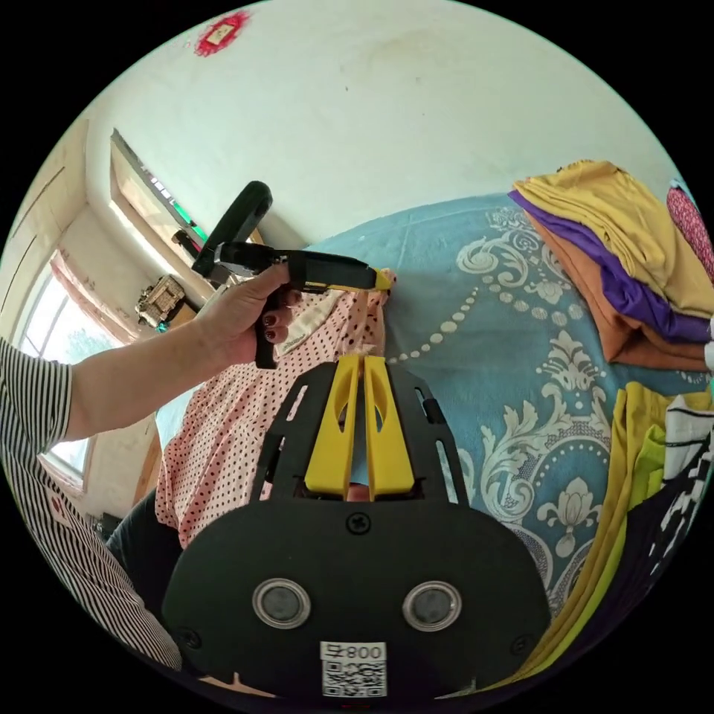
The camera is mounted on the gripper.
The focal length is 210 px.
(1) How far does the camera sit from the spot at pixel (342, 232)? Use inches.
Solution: 25.4 inches
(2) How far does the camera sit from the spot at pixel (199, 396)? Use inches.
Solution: 18.9 inches
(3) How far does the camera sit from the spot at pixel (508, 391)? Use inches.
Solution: 6.3 inches
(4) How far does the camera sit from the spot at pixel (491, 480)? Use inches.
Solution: 5.1 inches
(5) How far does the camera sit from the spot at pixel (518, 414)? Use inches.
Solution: 5.7 inches
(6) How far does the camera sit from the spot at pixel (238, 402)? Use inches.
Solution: 14.0 inches
